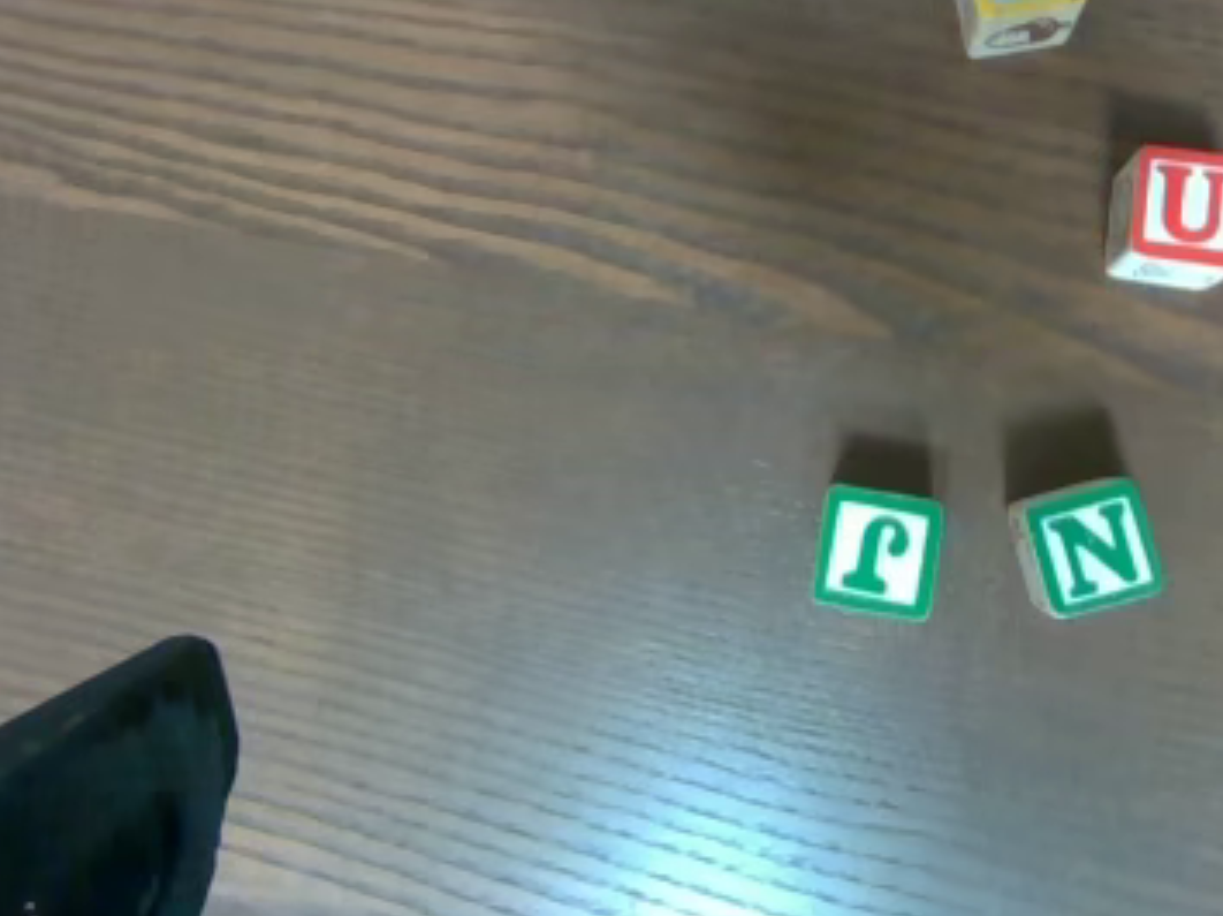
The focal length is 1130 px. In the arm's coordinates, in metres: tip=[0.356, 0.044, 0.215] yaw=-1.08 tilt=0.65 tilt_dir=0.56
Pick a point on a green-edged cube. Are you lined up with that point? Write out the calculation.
Green-edged cube: pixel (886, 527)
Where the gripper would land if it went straight down: (802, 582)
Offset right in the picture ≈ 0.022 m
Offset up in the picture ≈ 0.016 m
Picture right, in the arm's axes = (cos(yaw), sin(yaw)) = (cos(-1.08), sin(-1.08)) = (0.471, -0.882)
Picture up, in the arm's axes = (-sin(yaw), cos(yaw)) = (0.882, 0.471)
Move = offset right * picture right + offset up * picture up = 0.022 * (0.471, -0.882) + 0.016 * (0.882, 0.471) = (0.024, -0.012) m
Target = tip + move = (0.356, 0.044) + (0.024, -0.012) = (0.380, 0.032) m
Distance to move = sqrt(0.024^2 + (-0.012)^2) = 0.027 m
Lined up (within 0.02 m)? 0.027 >= 0.02, so no
